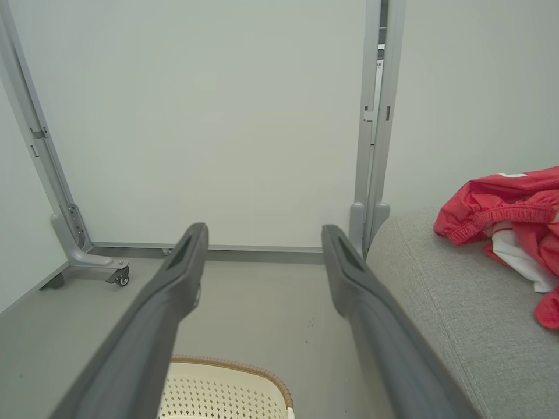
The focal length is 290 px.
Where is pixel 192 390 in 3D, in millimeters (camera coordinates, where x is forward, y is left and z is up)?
(504, 159, -331)

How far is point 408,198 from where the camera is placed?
0.84m

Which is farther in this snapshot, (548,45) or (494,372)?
(548,45)

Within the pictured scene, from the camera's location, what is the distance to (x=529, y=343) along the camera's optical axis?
276 mm

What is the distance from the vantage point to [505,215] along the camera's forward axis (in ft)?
1.10

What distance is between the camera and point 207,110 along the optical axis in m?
0.79

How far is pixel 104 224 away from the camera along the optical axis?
98.0 cm

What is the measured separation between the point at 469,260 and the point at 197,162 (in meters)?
0.71

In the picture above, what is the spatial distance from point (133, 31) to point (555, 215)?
0.92 meters

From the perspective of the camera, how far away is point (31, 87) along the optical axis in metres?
0.78

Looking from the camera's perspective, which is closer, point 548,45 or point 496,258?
point 496,258

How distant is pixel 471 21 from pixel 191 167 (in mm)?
788

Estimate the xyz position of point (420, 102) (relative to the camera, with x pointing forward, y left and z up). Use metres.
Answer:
(0.735, -0.347, 0.267)

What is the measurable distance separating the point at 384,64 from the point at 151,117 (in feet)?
2.11

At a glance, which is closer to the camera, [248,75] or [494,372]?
[494,372]

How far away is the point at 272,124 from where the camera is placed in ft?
2.59

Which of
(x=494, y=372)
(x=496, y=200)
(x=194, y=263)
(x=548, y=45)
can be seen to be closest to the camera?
(x=194, y=263)

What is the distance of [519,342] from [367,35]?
676 mm

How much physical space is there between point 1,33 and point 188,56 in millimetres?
515

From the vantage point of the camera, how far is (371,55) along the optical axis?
0.71 m

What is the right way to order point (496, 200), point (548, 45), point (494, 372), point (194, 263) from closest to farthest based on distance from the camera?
point (194, 263) < point (494, 372) < point (496, 200) < point (548, 45)

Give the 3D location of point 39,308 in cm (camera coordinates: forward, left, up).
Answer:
(81.9, 75.9, -31.6)

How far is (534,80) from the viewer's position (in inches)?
27.26
